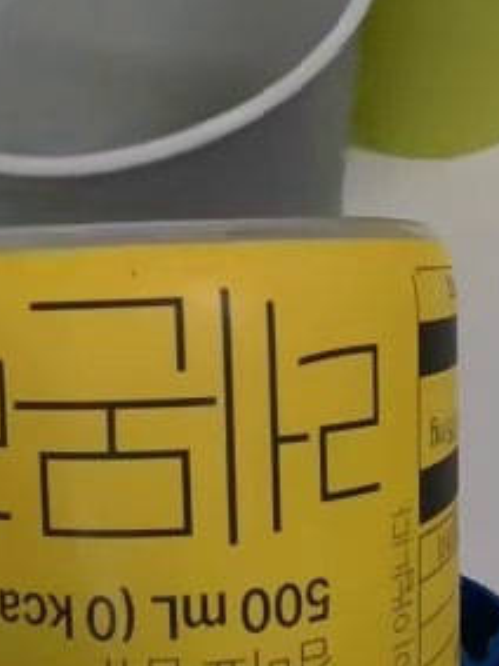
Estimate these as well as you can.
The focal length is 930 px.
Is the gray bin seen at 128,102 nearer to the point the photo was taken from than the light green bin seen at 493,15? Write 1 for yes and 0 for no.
0
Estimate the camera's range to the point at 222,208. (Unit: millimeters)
around 337 mm
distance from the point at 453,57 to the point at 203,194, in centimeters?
around 21.1 cm
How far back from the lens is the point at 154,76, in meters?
around 0.511 m
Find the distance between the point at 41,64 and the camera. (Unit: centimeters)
around 46.5 cm
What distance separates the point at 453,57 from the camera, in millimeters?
around 472 mm
